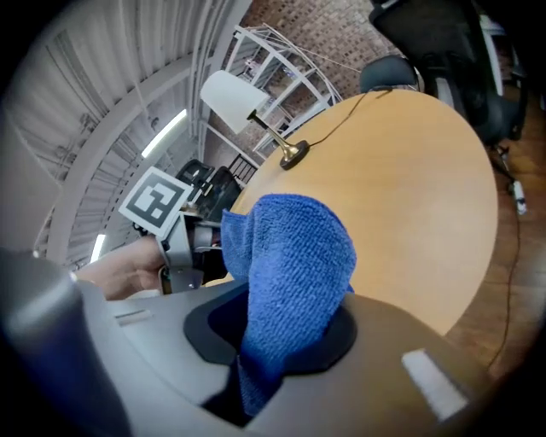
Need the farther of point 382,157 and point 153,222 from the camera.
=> point 382,157
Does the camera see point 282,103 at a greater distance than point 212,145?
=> nope
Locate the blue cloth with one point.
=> 295,265
